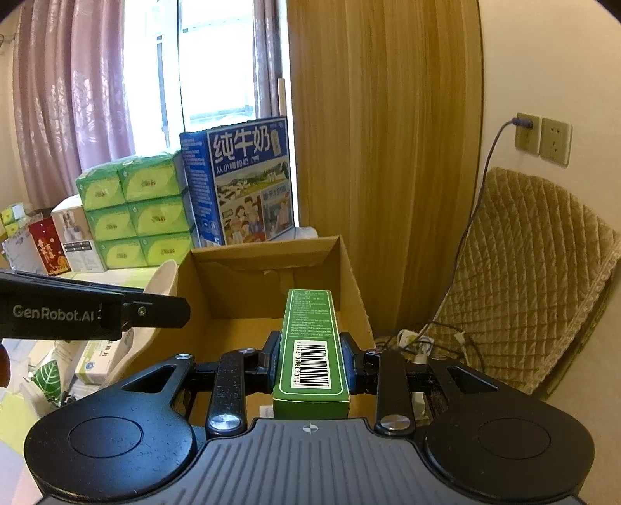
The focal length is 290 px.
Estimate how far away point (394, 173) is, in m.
0.677
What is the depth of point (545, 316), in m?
0.407
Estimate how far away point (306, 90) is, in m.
0.556
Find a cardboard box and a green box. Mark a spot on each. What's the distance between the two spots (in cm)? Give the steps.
Cardboard box: pixel (238, 165), depth: about 53.0 cm
Green box: pixel (311, 383), depth: about 9.2 cm
Offset across the image: about 27.7 cm
Depth offset = 53.0 - 9.2 = 43.8 cm
Straight-line distance = sqrt(offset across the image^2 + depth offset^2) = sqrt(27.7^2 + 43.8^2) = 51.8 cm
